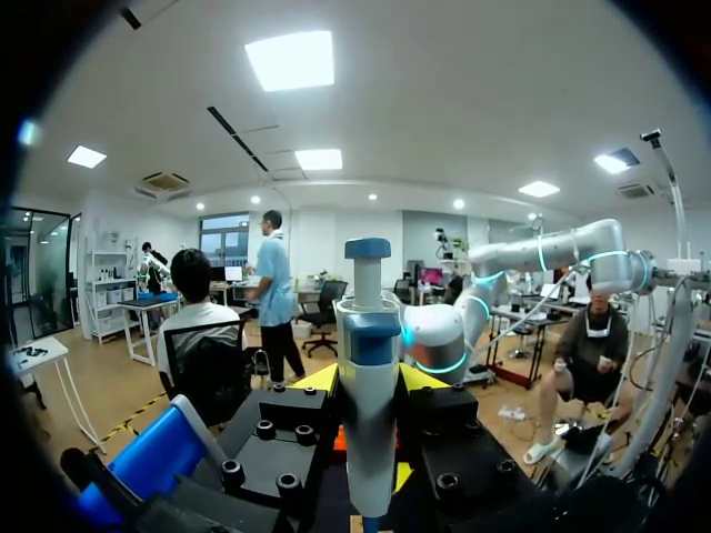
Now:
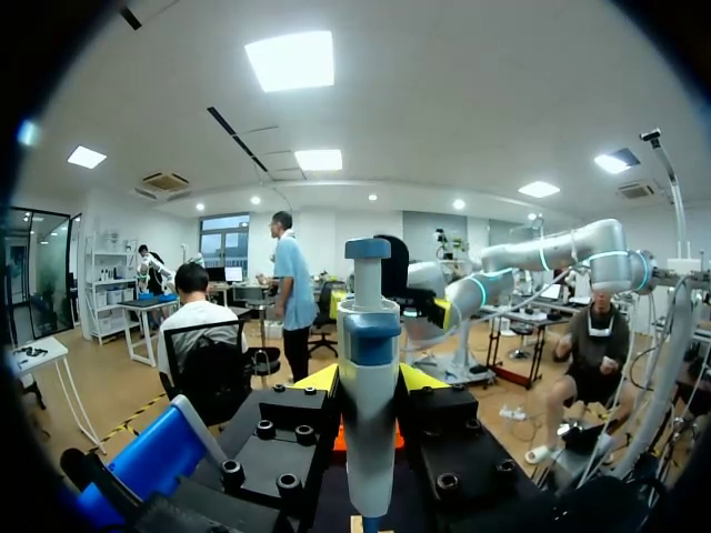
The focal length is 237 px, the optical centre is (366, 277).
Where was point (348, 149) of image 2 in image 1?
[348, 148]
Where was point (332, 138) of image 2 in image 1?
[332, 137]
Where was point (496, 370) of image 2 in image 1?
[495, 370]
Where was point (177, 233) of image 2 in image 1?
[177, 233]
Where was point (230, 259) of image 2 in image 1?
[230, 258]
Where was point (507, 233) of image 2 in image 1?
[507, 233]
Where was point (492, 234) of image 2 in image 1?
[492, 234]
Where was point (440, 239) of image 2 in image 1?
[440, 238]
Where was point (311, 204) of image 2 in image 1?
[311, 204]
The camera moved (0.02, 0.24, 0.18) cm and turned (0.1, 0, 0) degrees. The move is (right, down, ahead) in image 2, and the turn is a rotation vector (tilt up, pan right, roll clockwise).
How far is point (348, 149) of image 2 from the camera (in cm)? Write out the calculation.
Same point in image 1: (348, 148)
Lens distortion: too large to triangulate
Depth by eye: about 265.5 cm
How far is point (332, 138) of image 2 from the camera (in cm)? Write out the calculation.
Same point in image 1: (332, 137)
Lens distortion: too large to triangulate
Depth by eye: about 235.2 cm
